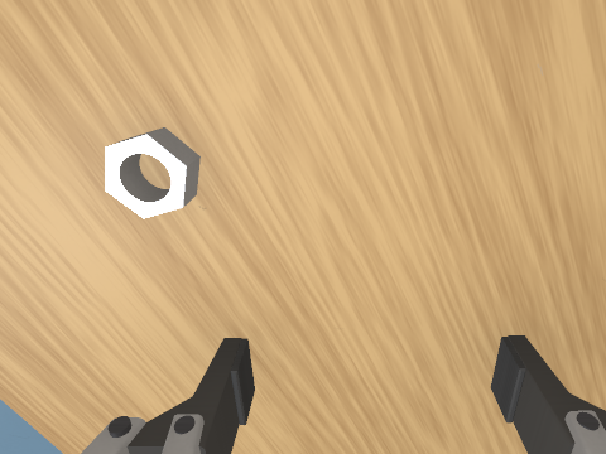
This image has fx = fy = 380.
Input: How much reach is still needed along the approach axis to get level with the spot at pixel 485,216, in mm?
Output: around 6 millimeters
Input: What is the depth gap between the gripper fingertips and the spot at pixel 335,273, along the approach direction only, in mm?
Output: around 6 millimeters
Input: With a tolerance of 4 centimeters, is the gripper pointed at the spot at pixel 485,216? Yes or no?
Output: no
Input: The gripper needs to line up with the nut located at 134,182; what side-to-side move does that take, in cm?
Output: left: 6 centimeters
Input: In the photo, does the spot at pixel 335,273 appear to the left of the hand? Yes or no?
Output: yes
